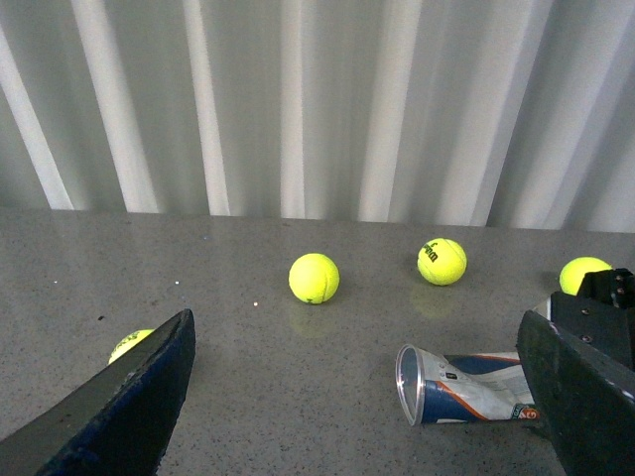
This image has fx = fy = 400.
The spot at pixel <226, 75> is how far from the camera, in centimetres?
About 61.4 cm from the camera.
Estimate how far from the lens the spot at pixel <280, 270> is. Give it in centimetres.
Around 60.4 cm.
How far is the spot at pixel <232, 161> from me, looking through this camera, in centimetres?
The depth is 69.0 cm.
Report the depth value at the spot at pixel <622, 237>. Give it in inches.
Its depth is about 29.5 in.
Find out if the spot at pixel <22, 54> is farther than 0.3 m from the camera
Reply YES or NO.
YES
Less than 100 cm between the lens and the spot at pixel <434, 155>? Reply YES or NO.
YES
